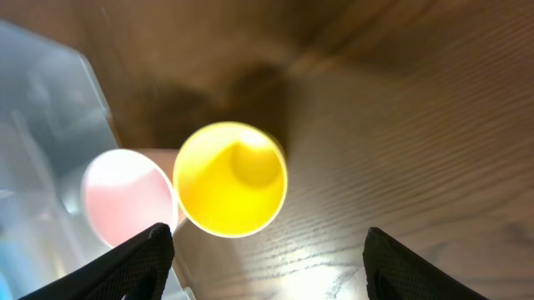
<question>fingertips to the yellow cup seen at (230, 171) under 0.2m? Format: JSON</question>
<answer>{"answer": true}</answer>
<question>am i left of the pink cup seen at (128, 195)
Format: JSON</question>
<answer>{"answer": false}</answer>
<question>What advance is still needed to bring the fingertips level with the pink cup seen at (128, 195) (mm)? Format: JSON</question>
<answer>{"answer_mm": 118}</answer>
